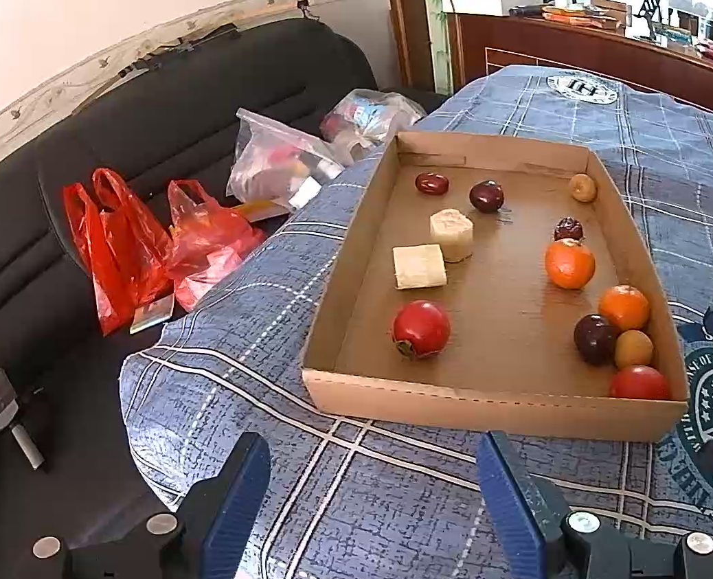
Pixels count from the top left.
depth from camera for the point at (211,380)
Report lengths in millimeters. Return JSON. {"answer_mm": 226}
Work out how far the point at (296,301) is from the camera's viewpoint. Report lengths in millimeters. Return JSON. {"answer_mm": 278}
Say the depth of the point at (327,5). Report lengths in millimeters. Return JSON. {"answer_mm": 1307}
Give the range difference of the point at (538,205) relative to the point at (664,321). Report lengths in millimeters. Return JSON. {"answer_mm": 147}
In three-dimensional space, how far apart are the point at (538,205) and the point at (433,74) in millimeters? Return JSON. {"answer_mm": 1347}
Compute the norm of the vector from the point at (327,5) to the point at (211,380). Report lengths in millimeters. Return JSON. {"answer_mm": 1547}
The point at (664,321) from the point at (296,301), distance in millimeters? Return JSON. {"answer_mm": 234}
